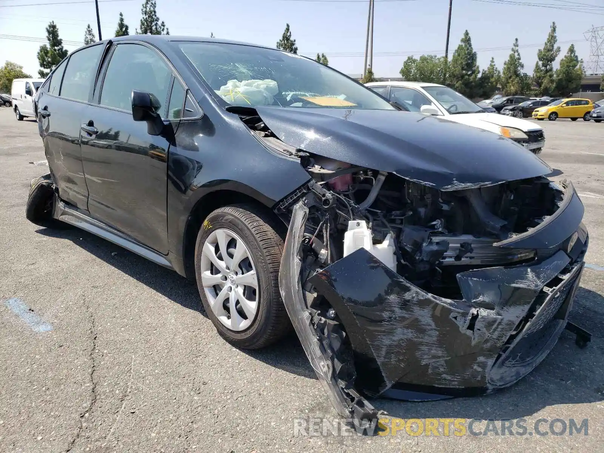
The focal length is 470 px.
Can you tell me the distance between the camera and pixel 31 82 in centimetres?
2073

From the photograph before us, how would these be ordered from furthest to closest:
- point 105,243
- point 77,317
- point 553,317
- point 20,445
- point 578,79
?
point 578,79, point 105,243, point 77,317, point 553,317, point 20,445

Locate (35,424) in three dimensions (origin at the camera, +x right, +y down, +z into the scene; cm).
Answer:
(-118, 88, 208)

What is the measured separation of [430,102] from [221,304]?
7151 millimetres

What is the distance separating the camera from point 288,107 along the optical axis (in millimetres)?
2873

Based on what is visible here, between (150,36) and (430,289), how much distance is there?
2672mm

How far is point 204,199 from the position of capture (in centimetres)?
271

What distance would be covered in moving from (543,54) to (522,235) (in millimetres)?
58600

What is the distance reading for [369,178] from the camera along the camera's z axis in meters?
2.48

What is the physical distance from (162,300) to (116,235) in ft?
2.11

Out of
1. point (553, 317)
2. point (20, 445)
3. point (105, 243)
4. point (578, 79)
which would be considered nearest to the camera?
point (20, 445)

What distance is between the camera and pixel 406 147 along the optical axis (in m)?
2.39

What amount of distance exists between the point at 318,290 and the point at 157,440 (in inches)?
36.6

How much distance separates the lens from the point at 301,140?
2430mm

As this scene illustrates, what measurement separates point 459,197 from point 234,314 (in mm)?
1362

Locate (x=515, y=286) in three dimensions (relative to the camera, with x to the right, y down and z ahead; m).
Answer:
(0.91, 0.26, 2.00)

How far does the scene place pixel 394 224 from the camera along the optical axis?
2.40 m

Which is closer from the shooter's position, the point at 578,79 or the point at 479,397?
the point at 479,397

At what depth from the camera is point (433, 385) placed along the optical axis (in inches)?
83.4

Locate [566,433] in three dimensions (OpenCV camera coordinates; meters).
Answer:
(1.14, 0.89, 2.02)

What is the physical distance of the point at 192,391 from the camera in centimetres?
231

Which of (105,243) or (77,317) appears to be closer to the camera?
(77,317)

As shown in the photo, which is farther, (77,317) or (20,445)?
(77,317)
